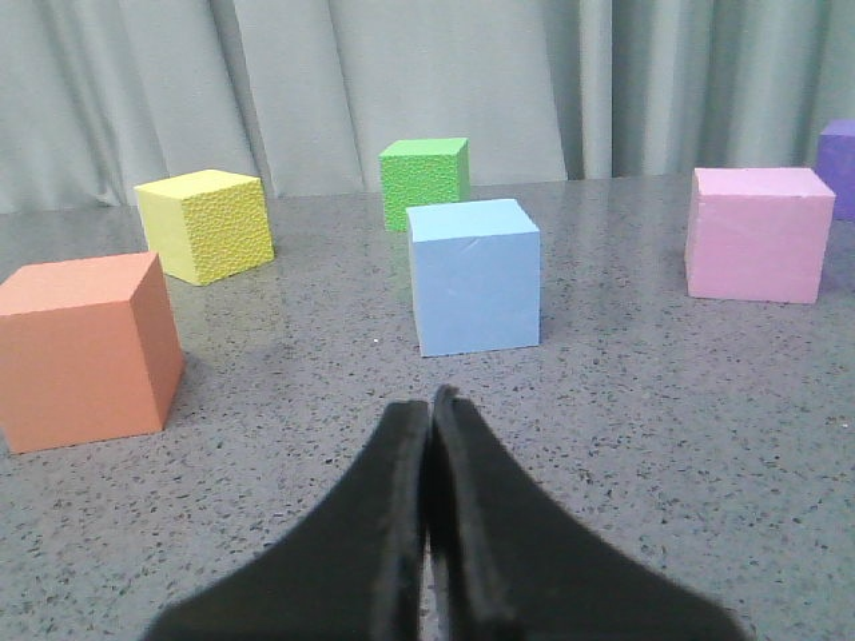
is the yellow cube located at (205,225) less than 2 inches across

Nope

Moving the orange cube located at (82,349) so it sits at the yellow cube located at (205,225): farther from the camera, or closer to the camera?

Farther

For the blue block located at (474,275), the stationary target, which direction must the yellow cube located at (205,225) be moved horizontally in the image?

Right

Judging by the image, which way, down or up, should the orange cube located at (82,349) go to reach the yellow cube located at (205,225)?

Up

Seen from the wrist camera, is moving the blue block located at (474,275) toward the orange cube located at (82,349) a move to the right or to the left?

Left

